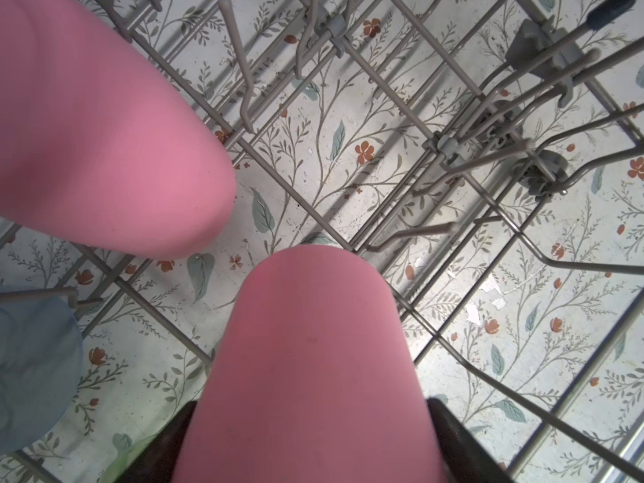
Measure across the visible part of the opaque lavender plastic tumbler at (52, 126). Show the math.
True span ≈ 5.9 cm
Opposite edges: (14, 220), (97, 18)
Apparent span = √((97 - 14)² + (220 - 18)²) = 218 px
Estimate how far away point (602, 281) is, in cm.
24.8
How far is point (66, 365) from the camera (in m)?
0.15
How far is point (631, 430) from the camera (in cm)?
25.1
